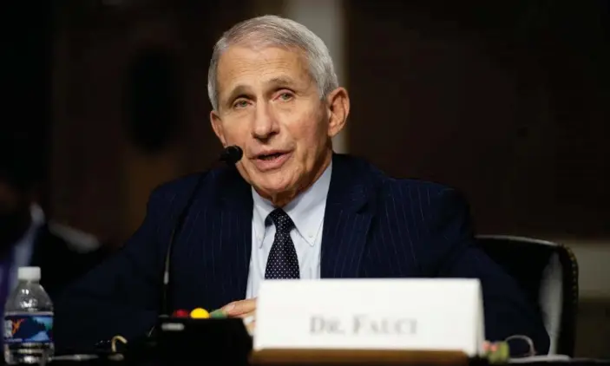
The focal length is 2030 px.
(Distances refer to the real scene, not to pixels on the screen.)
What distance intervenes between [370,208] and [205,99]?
8.41 ft

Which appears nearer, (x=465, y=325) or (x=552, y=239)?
(x=465, y=325)

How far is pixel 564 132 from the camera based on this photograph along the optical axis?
7363mm

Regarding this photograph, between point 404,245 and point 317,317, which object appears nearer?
point 317,317

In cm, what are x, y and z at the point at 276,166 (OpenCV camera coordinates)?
(-7, -4, 504)

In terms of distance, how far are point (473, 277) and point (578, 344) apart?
2.71 metres

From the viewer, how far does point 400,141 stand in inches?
293

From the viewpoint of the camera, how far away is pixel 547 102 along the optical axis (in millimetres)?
7336

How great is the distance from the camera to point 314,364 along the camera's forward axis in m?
2.97

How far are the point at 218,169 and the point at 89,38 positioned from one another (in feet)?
7.71

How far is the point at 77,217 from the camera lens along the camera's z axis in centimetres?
774

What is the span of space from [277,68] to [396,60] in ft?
7.95

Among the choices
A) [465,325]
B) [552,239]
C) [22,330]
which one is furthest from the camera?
[552,239]

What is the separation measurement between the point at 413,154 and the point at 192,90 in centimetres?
87

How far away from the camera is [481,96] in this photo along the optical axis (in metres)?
7.37

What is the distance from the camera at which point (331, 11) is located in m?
7.46

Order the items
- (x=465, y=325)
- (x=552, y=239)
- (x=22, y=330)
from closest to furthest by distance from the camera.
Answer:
(x=465, y=325) < (x=22, y=330) < (x=552, y=239)

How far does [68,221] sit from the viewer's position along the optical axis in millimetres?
7687

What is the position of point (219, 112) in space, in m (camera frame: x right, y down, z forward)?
(-0.22, -0.18, 5.30)

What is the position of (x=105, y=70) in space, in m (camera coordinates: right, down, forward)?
(-0.76, -0.43, 7.72)

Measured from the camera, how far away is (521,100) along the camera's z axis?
7.32 metres

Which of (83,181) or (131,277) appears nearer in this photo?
(131,277)

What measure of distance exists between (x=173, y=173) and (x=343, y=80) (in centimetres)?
74
